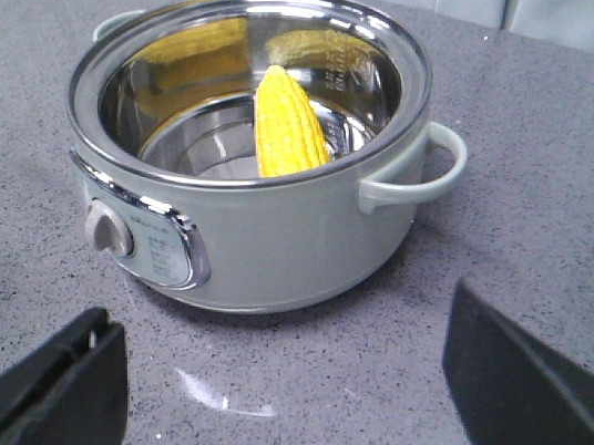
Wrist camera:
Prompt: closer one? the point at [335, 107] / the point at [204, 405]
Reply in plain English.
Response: Weighing the point at [335, 107] against the point at [204, 405] for camera distance, the nearer is the point at [204, 405].

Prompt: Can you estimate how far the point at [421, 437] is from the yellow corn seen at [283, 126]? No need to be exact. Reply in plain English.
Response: Straight-line distance, the yellow corn seen at [283, 126] to the point at [421, 437]: 21cm.

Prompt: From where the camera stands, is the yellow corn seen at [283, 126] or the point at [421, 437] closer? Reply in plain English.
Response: Between the point at [421, 437] and the yellow corn seen at [283, 126], the nearer to the camera turns out to be the point at [421, 437].

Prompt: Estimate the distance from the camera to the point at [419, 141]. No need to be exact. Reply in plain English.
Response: The z-distance from the camera to the point at [419, 141] is 32cm.

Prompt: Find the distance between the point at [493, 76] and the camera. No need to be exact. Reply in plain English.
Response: The camera depth at the point at [493, 76] is 59cm.

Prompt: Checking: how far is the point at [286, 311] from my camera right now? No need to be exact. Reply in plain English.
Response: From the lens, the point at [286, 311] is about 39cm away.

